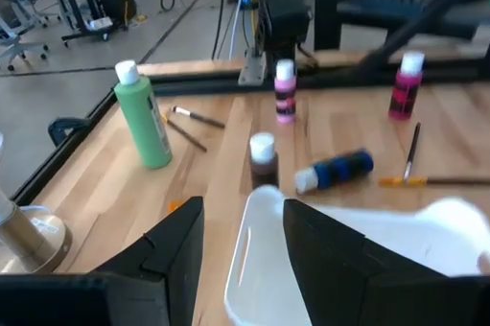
Suppose the planner mirrors the frame horizontally. Which side, left or right, holds the white tray at [441, 235]?
left

If the photo were cut vertically halfway between the small dark brown bottle at [265, 158] and the green bottle at [132, 89], would the green bottle at [132, 89] be on the right or left piece?
left

Which side of the green bottle at [132, 89], left or right, should a spoon go if it must sit between the green bottle at [132, 89] and the small dark brown bottle at [265, 158] in the picture?
right

In a NumPy image array indexed as img[row, col] with row 0 at the top, is the row index of the green bottle at [132, 89] larger than that of the small dark brown bottle at [265, 158]?
no

